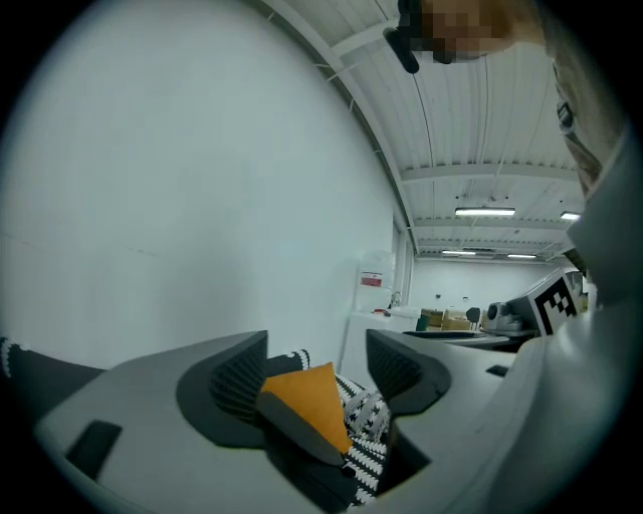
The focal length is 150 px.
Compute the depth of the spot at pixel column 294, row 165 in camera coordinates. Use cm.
70.4 cm
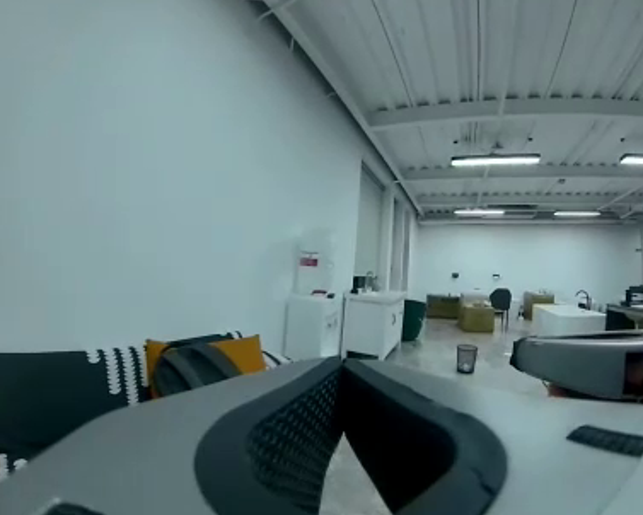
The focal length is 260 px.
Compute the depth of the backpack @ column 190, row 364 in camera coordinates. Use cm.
88.1 cm
